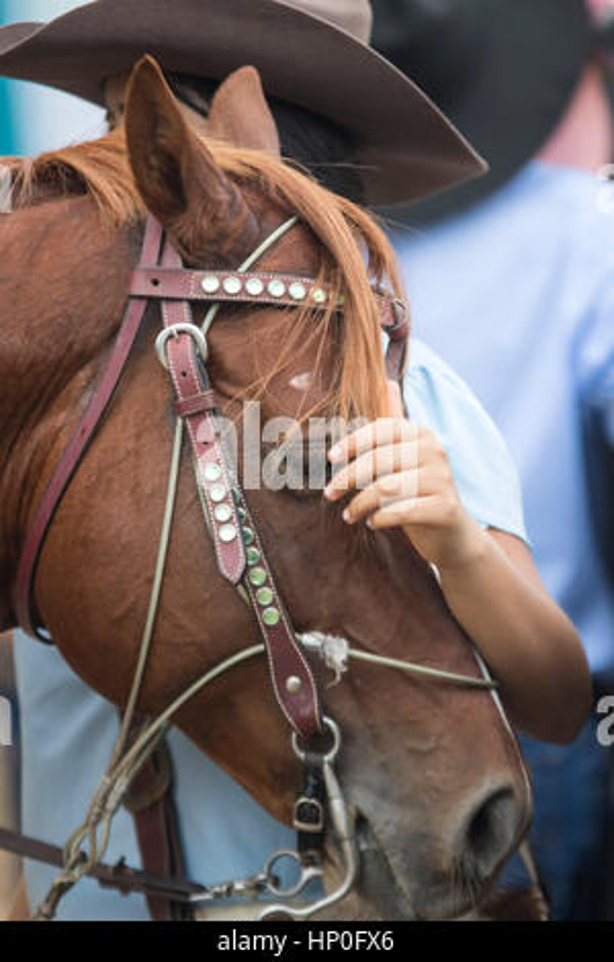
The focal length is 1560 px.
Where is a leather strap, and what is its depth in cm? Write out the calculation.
Position in the image: (236, 520)
Edge pixels: (166, 242), (305, 737)
Apparent span = sqrt((305 - 166)^2 + (737 - 242)^2) = 514 px
Physical span ≈ 40.0 cm
Depth = focal length * physical span / apparent span = 1560 * 40.0 / 514 = 121.4 cm
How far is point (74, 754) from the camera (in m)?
1.497
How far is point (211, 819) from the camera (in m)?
1.434
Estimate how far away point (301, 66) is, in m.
1.512
